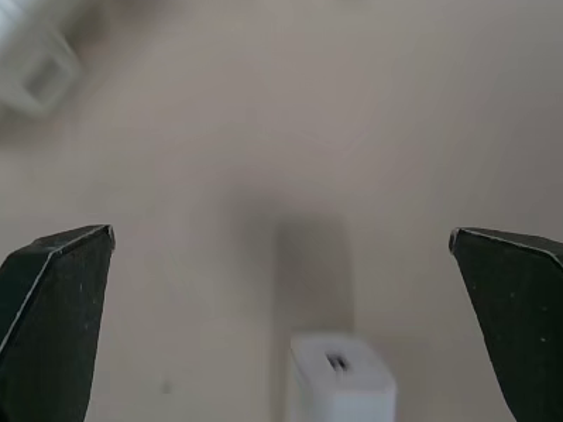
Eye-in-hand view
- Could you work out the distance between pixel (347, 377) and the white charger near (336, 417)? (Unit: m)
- 0.012 metres
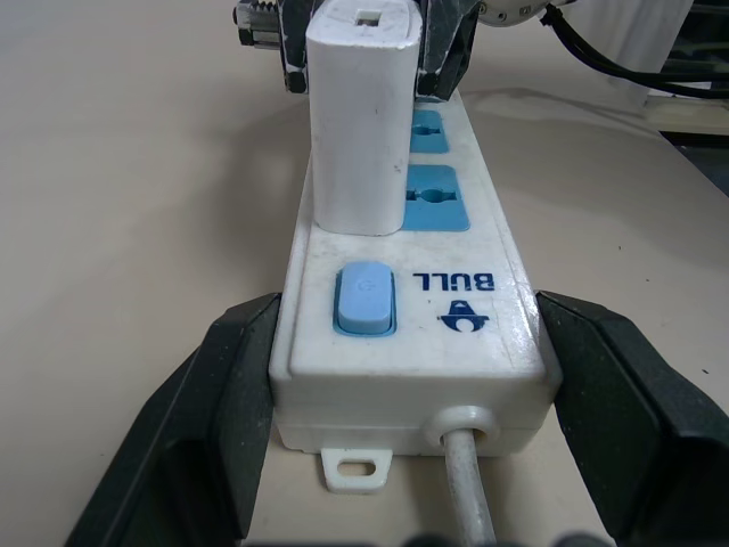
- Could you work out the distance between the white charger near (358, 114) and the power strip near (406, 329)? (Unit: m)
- 0.044 metres
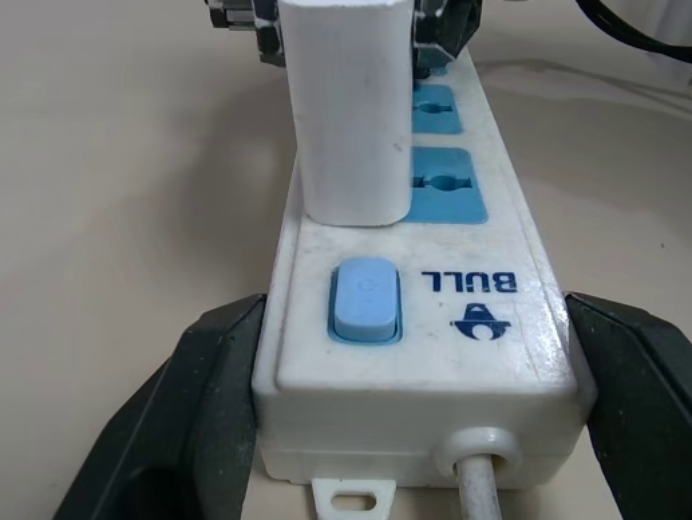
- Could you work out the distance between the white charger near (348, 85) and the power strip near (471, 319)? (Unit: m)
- 0.046 metres
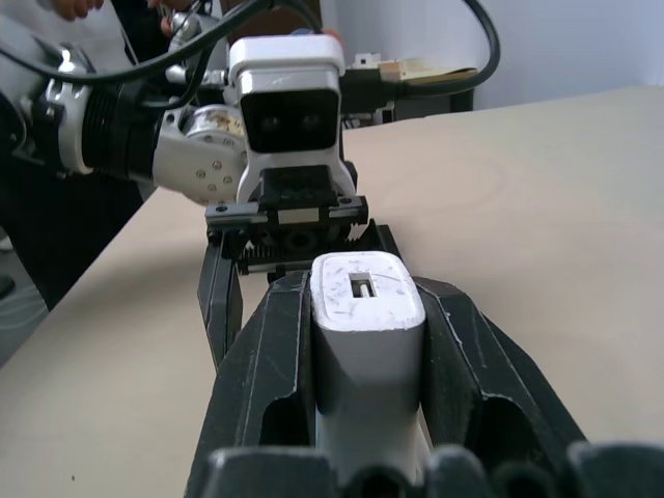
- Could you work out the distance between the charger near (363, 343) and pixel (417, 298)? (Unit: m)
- 0.015 metres
